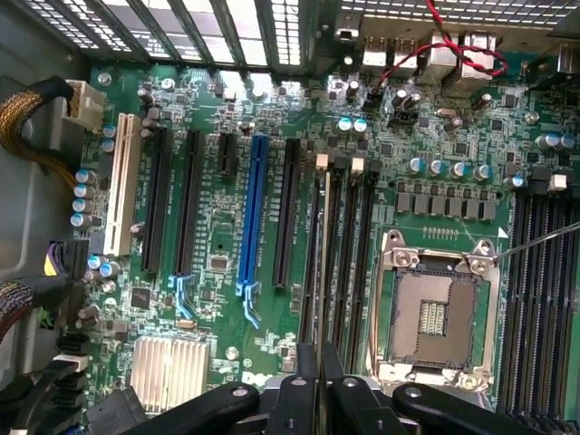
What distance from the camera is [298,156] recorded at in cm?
21.8

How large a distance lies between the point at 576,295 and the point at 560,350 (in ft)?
0.114

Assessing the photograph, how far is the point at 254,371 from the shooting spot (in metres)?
0.223

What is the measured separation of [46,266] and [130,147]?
0.081 meters

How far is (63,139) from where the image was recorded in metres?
0.217

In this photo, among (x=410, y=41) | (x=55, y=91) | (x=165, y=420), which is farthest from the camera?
(x=410, y=41)

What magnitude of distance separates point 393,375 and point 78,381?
0.194 m

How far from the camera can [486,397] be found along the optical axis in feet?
0.700

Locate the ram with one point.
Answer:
[319,271]

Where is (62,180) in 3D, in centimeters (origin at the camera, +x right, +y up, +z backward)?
(-14.2, 2.6, -22.1)

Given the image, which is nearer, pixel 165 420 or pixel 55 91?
pixel 165 420

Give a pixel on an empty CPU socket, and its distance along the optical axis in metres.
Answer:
[433,308], 0.219 metres

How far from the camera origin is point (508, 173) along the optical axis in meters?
0.218

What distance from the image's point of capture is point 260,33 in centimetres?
18.2

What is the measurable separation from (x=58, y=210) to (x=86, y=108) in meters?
0.065

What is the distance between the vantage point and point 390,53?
215 millimetres

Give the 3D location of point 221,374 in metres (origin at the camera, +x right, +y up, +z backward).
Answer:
(-0.043, -0.096, -0.223)

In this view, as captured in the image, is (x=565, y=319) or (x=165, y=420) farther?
(x=565, y=319)

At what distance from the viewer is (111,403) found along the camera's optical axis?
0.173 m
